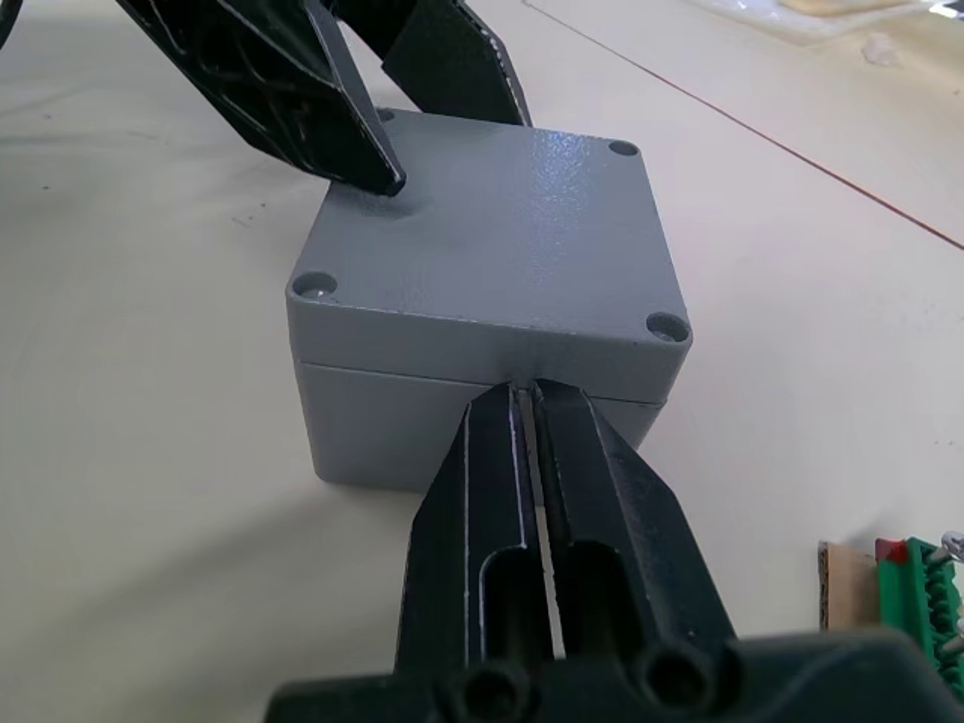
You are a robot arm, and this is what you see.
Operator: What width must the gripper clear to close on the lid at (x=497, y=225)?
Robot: The breadth of the lid at (x=497, y=225) is about 2.6 inches.
